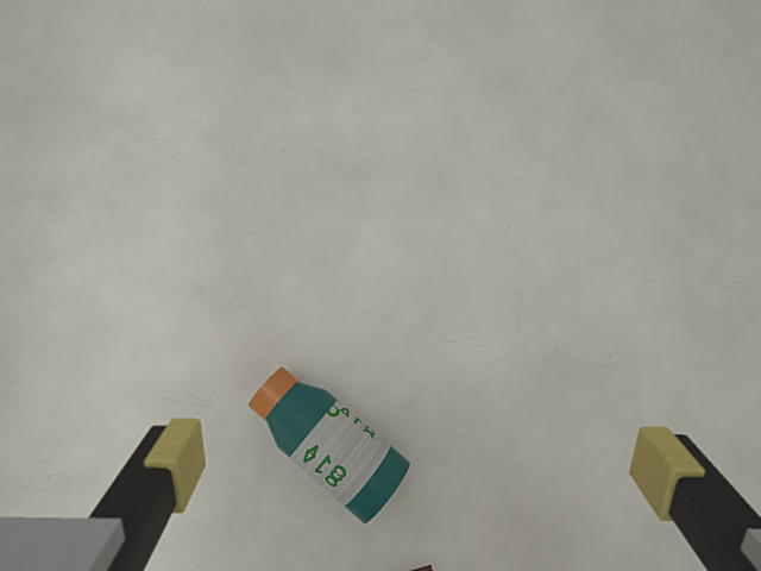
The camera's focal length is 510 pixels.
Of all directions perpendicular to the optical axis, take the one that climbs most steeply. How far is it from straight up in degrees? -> 81°.
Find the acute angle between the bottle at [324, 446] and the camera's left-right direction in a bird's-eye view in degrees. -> 40°.
